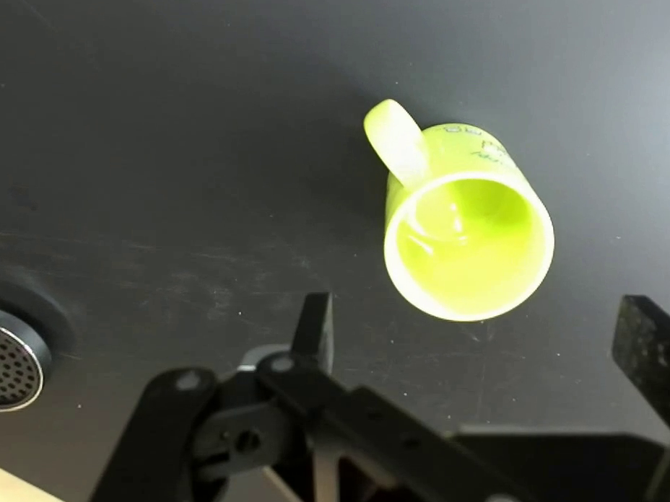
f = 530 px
Question: Work out how far the point at 276,21 is from the camera's viewpoint. (Unit: centimeters) Roughly is fine.
Answer: 31 cm

Question: Need depth of the point at 22,197 from the camera. (Unit: centimeters) Roughly is fine.
Answer: 39 cm

Question: In terms of distance to the camera, which is greater: the point at 370,41 or the point at 261,406?
Answer: the point at 370,41

Question: At what distance from the camera does the point at 4,282 appear (centimeters)? Roughly is fine.
Answer: 42 cm

Question: what depth is the point at 177,210 at
(Unit: centimeters) Roughly is fine.
Answer: 38 cm

Question: Checking: how far is the point at 66,108 from my camera right now (centimeters)? Roughly is fine.
Answer: 35 cm

